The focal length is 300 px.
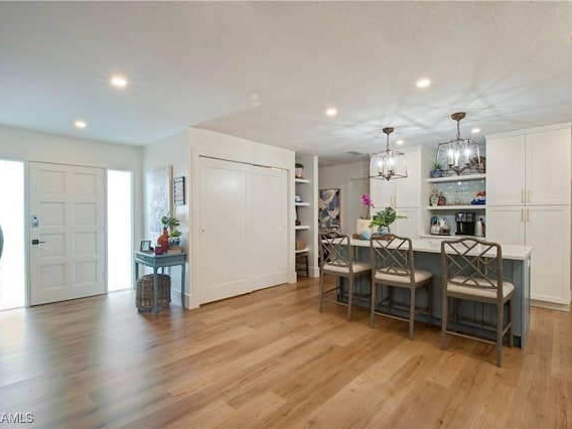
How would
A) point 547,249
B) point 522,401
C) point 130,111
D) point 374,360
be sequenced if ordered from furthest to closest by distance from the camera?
1. point 547,249
2. point 130,111
3. point 374,360
4. point 522,401

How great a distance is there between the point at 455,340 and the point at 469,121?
2641mm

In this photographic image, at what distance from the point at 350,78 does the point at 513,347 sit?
2.89m

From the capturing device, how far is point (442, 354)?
8.83 ft

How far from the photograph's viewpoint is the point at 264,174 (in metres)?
5.09

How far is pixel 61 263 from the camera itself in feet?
14.7

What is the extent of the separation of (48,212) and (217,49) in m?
3.86

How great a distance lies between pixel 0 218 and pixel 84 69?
2977mm

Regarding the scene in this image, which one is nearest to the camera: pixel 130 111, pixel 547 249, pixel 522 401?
pixel 522 401

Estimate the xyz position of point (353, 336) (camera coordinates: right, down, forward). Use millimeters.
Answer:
(696, 1256, 3098)

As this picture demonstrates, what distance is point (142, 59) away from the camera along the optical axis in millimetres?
2293

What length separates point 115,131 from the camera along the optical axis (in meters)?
4.24

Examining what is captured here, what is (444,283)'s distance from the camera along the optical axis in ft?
9.25

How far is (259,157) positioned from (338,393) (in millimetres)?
3681

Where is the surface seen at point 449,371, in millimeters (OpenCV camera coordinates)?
(1310, 1254, 2418)

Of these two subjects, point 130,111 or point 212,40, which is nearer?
point 212,40

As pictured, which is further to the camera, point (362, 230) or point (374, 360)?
point (362, 230)

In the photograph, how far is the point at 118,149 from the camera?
197 inches

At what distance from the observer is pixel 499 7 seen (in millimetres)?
1719

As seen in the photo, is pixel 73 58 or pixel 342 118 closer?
pixel 73 58

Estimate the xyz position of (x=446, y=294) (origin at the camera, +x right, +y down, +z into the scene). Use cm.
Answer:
(149, 75, 281)

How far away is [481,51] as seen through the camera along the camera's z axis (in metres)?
2.18

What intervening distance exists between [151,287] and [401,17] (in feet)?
12.9
